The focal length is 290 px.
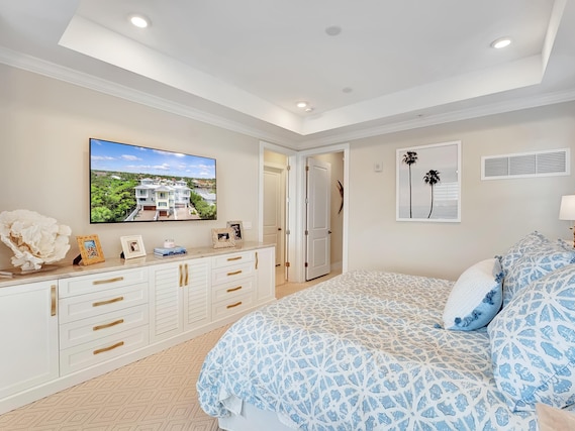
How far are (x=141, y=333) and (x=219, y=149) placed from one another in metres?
2.26

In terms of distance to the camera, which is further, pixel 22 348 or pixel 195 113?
pixel 195 113

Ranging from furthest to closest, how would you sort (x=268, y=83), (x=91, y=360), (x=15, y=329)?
(x=268, y=83)
(x=91, y=360)
(x=15, y=329)

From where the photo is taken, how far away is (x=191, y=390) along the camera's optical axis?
2108 mm

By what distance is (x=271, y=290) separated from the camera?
3892 mm

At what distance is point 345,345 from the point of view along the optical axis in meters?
1.31

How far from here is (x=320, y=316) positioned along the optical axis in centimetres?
167

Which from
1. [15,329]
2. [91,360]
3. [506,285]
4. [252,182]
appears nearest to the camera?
[506,285]

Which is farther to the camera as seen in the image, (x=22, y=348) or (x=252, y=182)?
(x=252, y=182)

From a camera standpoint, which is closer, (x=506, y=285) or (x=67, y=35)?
(x=506, y=285)

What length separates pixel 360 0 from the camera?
1.95 meters

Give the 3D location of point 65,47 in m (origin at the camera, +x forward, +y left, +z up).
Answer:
(2.09, 1.63, 1.23)

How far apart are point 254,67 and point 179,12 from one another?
2.93 feet

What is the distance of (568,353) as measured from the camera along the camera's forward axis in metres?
0.92

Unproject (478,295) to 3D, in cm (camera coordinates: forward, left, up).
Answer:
(148, -97, -40)

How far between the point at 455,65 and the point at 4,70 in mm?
3834

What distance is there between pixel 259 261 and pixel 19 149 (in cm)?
251

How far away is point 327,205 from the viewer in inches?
220

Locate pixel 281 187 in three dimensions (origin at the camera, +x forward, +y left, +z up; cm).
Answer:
(589, 13, 58)

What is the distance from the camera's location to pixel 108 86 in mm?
2644

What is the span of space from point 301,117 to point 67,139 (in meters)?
2.90

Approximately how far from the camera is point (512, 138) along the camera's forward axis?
3.16 metres

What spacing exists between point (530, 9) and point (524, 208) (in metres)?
1.91
